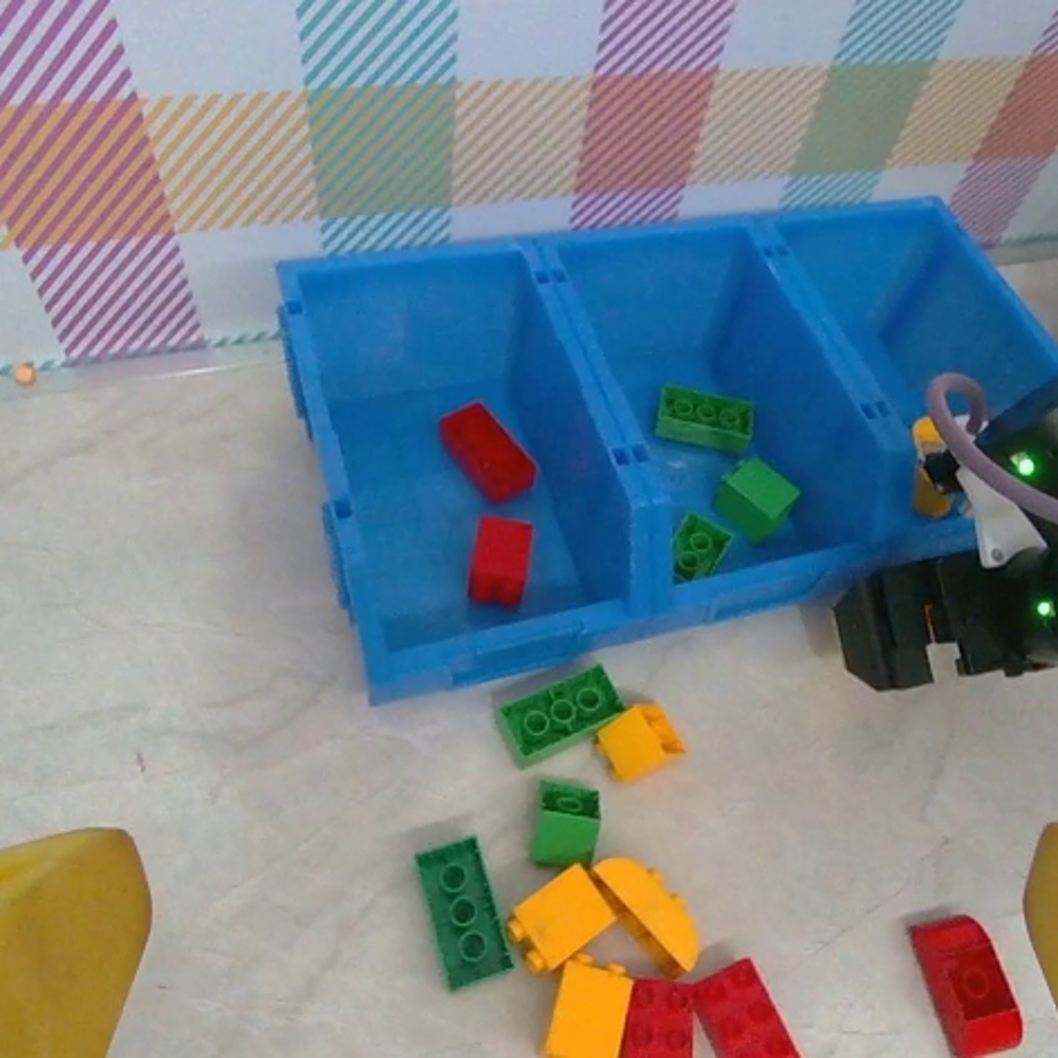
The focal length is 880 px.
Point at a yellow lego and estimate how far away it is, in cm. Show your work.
Pixel: (592, 1003)
Edges: (553, 1004), (623, 1021)
Size in pixels = sqrt((623 - 553)^2 + (1021 - 1004)^2) = 72 px
True size: about 3.2 cm
Distance = focal length * true size / size in pixels = 880 * 3.2 / 72 = 39.1 cm
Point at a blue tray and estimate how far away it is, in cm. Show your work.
Pixel: (826, 314)
Edges: (648, 228), (729, 614)
Size in pixels = sqrt((729 - 648)^2 + (614 - 228)^2) = 394 px
True size: about 24.7 cm
Distance = focal length * true size / size in pixels = 880 * 24.7 / 394 = 55.2 cm
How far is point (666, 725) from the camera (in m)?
0.488
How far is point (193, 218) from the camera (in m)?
0.535
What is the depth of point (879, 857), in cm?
47.7
